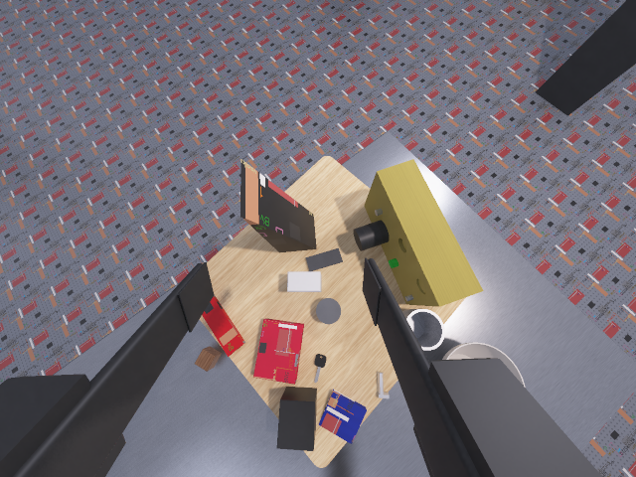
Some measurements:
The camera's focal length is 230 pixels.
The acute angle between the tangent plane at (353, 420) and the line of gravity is 77 degrees.
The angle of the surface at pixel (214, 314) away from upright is 90 degrees.
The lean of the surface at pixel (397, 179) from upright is 90 degrees.
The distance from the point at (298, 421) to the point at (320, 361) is 8.6 cm.
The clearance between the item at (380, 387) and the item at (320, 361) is 8.5 cm.
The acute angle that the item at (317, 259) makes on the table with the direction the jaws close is 14 degrees.
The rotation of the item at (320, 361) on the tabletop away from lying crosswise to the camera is 75 degrees.
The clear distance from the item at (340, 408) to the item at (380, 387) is 2.4 cm.
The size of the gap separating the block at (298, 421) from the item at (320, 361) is 0.8 cm.
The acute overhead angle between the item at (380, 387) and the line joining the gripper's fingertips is 86 degrees.
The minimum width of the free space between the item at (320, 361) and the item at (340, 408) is 2.7 cm.
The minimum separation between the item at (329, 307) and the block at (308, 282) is 1.3 cm.
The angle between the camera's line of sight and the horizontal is 75 degrees.
